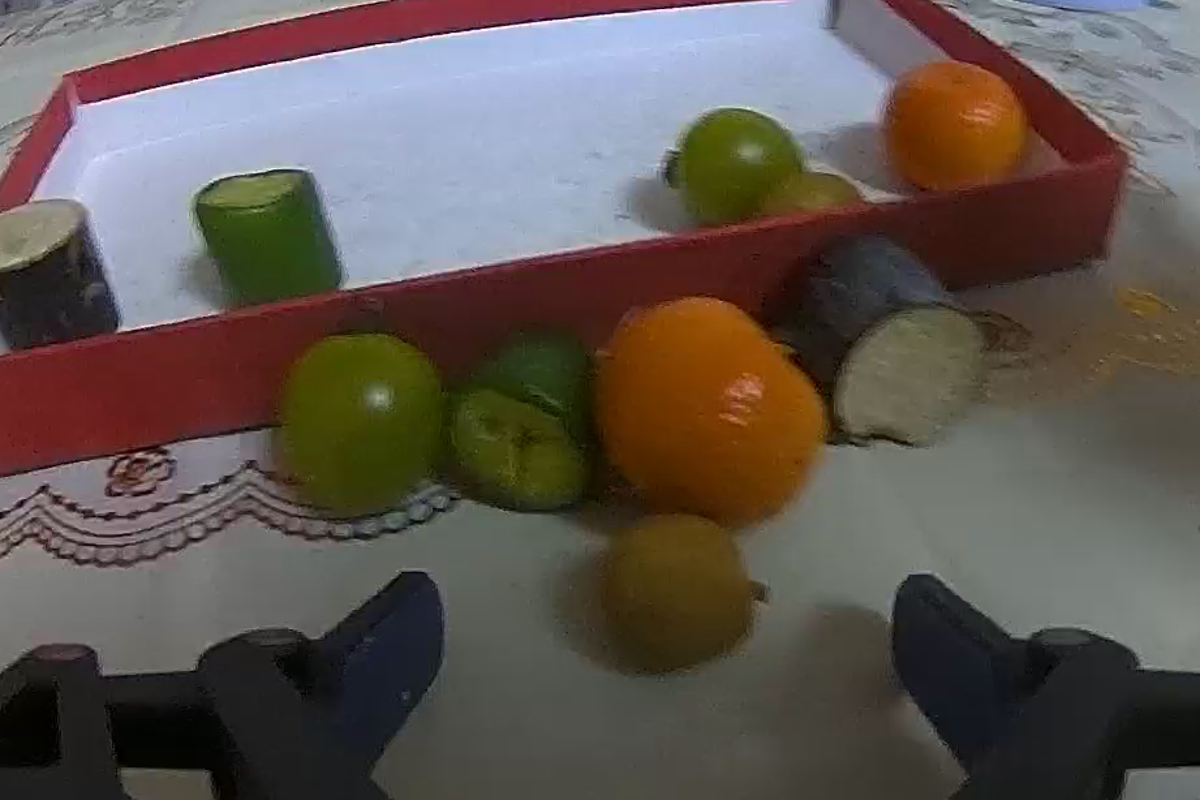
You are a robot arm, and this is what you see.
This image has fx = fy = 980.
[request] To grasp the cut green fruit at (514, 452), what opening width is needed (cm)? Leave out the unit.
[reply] 2.8
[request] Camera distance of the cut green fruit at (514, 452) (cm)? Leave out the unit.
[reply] 18.4
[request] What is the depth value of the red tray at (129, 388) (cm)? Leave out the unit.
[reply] 18.7
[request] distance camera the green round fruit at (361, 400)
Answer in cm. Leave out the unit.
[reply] 17.7
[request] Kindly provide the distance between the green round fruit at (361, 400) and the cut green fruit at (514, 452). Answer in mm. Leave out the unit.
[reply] 31
